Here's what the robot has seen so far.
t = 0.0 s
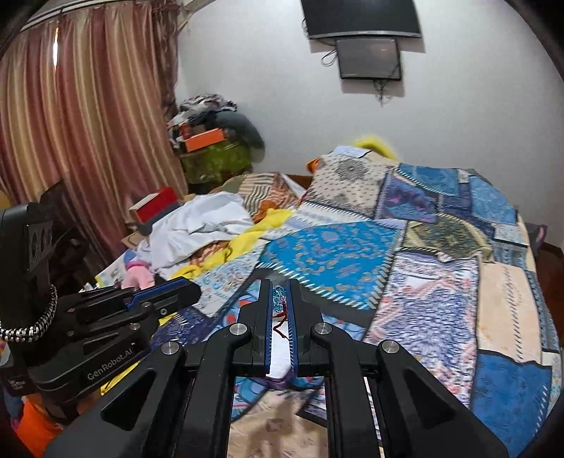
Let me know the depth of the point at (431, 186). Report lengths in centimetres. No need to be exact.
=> approx. 60 centimetres
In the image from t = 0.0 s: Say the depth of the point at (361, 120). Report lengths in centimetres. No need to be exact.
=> approx. 123 centimetres
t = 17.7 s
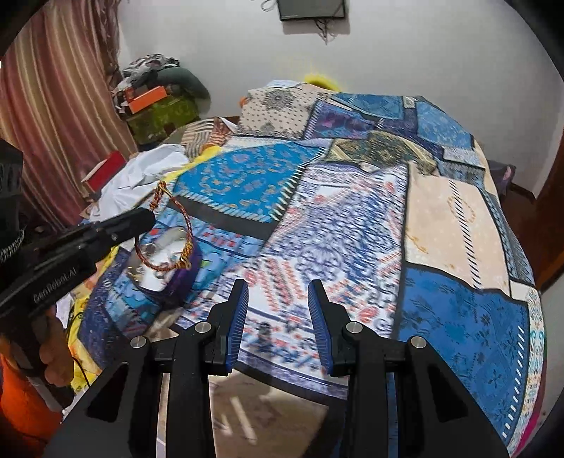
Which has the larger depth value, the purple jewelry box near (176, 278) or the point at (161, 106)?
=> the point at (161, 106)
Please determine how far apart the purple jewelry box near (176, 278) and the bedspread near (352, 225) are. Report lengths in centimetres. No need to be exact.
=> approx. 19 centimetres
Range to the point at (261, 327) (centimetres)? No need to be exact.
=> approx. 16 centimetres
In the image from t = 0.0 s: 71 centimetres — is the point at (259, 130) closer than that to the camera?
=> nope
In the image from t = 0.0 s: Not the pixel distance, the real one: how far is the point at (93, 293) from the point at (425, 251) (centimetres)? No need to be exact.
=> approx. 48 centimetres
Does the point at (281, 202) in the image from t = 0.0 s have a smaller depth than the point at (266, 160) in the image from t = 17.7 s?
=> nope
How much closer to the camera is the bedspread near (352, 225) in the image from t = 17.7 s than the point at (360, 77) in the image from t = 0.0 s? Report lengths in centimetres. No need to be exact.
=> 79 centimetres
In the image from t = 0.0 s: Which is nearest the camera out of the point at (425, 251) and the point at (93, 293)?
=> the point at (93, 293)
